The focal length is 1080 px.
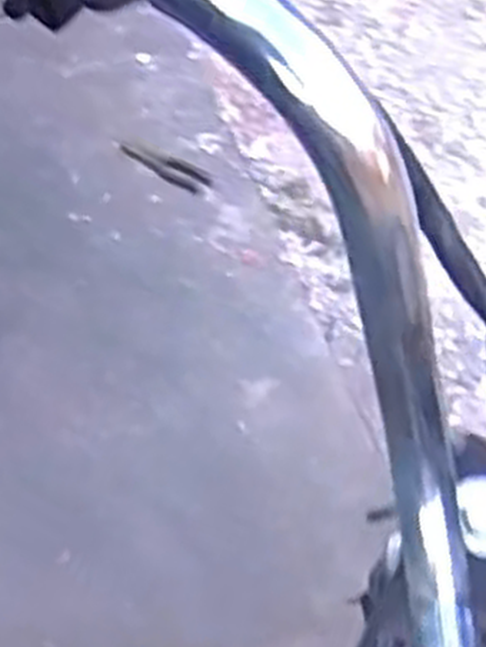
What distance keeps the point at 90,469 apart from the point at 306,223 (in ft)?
1.752

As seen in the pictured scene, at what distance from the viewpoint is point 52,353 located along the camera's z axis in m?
1.496

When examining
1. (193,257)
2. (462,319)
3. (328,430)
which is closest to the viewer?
(462,319)

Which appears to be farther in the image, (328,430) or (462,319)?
(328,430)

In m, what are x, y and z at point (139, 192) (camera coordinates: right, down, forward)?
(-0.165, -0.209, 1.714)

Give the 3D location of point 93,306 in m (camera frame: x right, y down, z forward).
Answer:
(-0.217, -0.025, 1.560)

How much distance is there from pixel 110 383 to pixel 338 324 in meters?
0.334

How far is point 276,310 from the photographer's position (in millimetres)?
1583

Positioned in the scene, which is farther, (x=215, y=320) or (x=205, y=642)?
(x=215, y=320)

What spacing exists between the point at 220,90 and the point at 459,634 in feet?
5.026

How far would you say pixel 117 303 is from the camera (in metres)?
1.560

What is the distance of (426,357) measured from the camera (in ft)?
1.188

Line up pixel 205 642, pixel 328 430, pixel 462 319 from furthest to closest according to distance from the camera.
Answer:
1. pixel 328 430
2. pixel 205 642
3. pixel 462 319

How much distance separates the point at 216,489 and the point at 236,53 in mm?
1124

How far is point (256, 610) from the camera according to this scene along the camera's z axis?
4.027 feet

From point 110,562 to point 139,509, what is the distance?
0.083 m

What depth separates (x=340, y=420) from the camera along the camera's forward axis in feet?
4.866

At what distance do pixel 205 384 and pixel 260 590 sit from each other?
318mm

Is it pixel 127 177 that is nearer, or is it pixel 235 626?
pixel 235 626

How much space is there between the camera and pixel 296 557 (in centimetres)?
131.3

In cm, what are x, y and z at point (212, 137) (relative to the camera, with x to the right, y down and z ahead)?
(-5.1, -30.7, 178.8)

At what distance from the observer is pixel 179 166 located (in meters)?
1.734

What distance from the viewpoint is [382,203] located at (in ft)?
1.029
